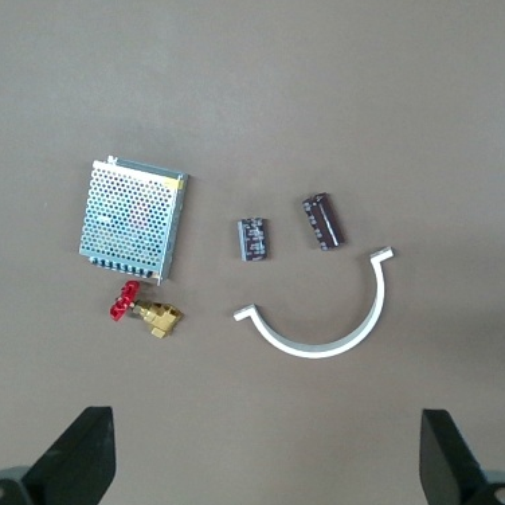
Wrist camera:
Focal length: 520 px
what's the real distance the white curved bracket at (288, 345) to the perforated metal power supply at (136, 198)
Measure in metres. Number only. 0.244
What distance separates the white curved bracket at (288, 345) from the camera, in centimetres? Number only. 61.6
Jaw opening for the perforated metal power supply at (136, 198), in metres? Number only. 0.105
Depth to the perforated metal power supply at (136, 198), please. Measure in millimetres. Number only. 583
